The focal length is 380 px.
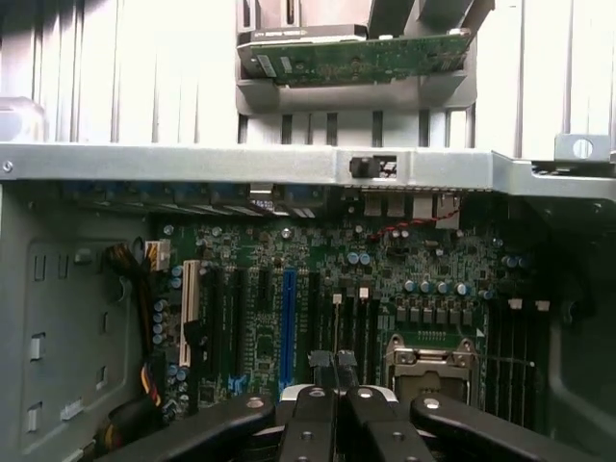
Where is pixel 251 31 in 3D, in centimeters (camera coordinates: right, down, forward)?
(-3.8, -14.2, 26.1)

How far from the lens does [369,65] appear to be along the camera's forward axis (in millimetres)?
279

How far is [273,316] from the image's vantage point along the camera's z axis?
1.031ft

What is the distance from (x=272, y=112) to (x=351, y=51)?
0.318ft

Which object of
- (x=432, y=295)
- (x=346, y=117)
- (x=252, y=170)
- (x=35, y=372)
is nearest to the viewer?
(x=252, y=170)

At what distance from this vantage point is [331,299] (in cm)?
31.0

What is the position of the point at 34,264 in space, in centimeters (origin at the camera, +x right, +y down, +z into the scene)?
(-14.5, 1.5, 19.9)

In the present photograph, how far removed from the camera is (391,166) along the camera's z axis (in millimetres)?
162

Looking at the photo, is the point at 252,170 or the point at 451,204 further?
the point at 451,204

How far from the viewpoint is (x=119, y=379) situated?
286 mm

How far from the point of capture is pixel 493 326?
0.986ft

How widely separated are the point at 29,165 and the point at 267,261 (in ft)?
0.591

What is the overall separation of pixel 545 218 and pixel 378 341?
151 millimetres

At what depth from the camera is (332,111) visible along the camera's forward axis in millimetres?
331

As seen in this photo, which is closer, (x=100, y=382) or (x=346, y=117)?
(x=100, y=382)

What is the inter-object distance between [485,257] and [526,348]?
0.079 meters

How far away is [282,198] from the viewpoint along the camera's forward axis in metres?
0.206

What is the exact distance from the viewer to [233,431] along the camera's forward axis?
8.4cm

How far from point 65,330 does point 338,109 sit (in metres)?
0.262

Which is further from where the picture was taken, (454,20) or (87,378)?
(454,20)

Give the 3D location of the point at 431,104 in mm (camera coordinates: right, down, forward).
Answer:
(108, -113, 326)

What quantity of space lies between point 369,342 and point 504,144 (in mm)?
202

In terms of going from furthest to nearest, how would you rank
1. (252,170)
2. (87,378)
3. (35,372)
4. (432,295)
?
(432,295)
(87,378)
(35,372)
(252,170)
